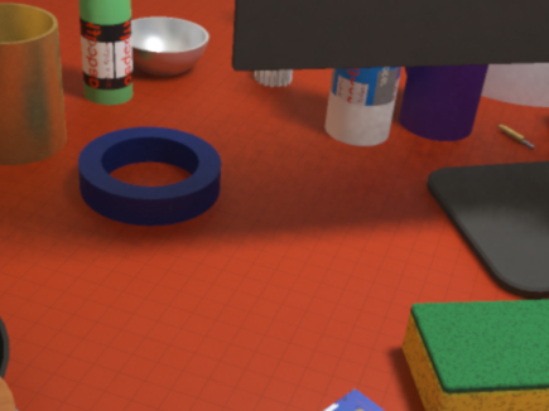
(1) Quick one: the bowl at (167, 40) nearer the lens than the monitor at (528, 4)? Answer in JSON.
Solution: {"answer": false}
(2) The bottle at (105, 30) — depth, in mm? Answer in JSON.
Solution: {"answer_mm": 735}
(3) how far between the bottle at (105, 30) and the bowl at (167, 40)
(Unit: mm) Answer in JSON.
Solution: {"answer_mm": 143}
(4) What's the camera depth reading for the surface at (52, 271), in mm? Answer in JSON.
Solution: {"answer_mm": 563}
(5) Okay, the surface at (18, 93) versus the surface at (507, 43): which one's closer to the camera? Answer in JSON.
Solution: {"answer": "surface at (507, 43)"}
(6) Work out how far the surface at (531, 196) is from the surface at (100, 46). (Unit: mm) Answer in JSON.
Solution: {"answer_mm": 396}
(7) I need to know if the surface at (100, 46) is closer than 2000 mm to the camera. Answer in JSON.
Solution: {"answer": true}
